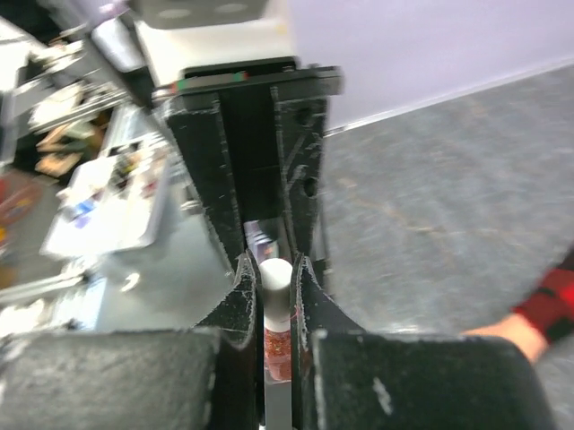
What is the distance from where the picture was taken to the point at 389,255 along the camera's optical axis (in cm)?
56.4

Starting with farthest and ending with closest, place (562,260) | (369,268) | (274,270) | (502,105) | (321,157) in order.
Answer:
(502,105) > (369,268) > (562,260) > (321,157) > (274,270)

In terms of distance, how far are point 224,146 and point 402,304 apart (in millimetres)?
452

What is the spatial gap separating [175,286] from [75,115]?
844mm

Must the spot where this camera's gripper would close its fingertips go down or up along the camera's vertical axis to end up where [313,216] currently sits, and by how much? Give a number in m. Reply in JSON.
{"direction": "up", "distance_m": 0.020}

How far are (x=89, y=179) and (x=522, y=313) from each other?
35.45 inches

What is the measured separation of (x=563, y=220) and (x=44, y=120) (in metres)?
1.45

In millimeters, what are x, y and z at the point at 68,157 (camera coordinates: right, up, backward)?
(-1284, 347, -2061)

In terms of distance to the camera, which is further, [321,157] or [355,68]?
[355,68]

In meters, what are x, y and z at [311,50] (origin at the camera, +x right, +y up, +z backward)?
(0.050, 0.317, -0.670)

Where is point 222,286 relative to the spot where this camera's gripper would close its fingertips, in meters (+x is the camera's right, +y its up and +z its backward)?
(-0.111, -0.106, -0.483)

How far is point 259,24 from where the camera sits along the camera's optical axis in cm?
13.1

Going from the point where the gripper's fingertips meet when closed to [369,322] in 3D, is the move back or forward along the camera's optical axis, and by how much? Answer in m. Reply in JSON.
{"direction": "forward", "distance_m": 0.369}

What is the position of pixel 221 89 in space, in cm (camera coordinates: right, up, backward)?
(-2.5, 4.9, -13.6)

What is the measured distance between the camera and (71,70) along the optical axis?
637 millimetres

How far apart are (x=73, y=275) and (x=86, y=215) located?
0.479 feet

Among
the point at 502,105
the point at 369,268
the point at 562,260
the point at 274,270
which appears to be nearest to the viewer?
the point at 274,270

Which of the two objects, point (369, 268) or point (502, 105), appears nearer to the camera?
point (369, 268)

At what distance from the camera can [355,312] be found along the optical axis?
1.750 feet

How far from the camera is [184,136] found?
0.446 ft

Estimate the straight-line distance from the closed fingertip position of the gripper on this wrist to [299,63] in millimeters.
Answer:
87

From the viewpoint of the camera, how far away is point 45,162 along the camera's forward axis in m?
2.10

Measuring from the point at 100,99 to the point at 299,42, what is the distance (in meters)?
0.80

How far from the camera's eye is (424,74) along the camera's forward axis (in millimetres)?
722

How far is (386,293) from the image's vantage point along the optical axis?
53.4 centimetres

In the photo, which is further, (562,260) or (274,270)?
(562,260)

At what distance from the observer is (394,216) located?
0.60 m
